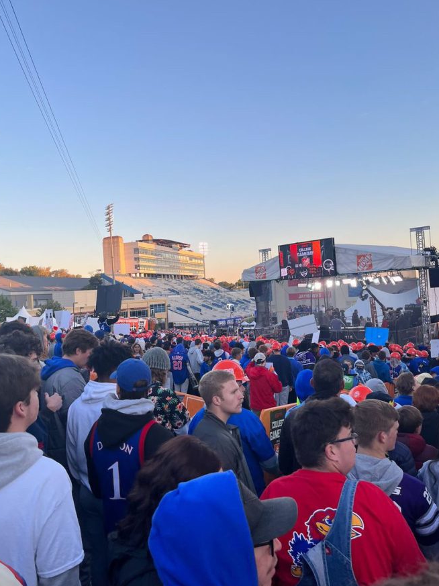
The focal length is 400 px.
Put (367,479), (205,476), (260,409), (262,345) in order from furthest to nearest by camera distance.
(262,345)
(260,409)
(367,479)
(205,476)

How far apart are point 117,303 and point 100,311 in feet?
2.30

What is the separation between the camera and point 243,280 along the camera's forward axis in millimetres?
22224

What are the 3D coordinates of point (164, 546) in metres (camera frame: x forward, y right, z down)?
(1.12, -0.15, 0.71)

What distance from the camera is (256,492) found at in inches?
127

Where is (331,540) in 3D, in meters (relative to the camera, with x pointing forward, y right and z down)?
(1.41, 0.39, 0.87)

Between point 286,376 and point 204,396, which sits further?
point 286,376

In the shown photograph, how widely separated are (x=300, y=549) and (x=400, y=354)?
999 cm

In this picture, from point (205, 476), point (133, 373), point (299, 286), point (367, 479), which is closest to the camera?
point (205, 476)

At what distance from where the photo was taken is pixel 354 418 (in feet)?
6.76

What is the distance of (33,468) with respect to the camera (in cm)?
159

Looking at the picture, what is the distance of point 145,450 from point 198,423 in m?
0.77

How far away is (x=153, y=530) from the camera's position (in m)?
1.17

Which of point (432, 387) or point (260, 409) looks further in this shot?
point (260, 409)

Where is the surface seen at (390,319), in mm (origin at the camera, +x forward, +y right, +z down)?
(19899, 8463, 1335)

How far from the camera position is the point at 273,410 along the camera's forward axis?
4912mm

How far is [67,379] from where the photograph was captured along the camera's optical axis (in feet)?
11.4

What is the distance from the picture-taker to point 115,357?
10.4 ft

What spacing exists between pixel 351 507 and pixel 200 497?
66cm

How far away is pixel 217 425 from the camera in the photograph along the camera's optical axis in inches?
109

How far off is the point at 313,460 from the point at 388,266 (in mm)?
16332

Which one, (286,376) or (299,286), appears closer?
(286,376)

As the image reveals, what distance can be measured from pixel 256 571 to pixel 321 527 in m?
0.65
